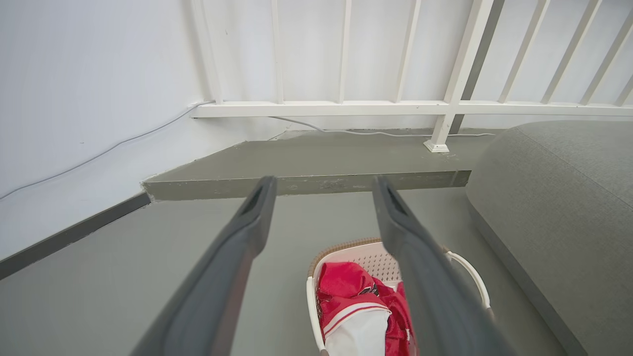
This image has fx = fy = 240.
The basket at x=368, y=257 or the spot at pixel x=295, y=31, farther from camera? The spot at pixel x=295, y=31.
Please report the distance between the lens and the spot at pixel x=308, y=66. 0.946 meters.
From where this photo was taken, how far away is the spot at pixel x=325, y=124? 1.037 meters.
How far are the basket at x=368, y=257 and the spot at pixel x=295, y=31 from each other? 0.796 meters.
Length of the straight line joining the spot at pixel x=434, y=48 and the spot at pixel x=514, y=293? 0.873 meters.
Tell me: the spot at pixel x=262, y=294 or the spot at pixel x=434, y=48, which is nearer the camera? The spot at pixel x=262, y=294.
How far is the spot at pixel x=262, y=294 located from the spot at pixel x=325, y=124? 0.711 meters.
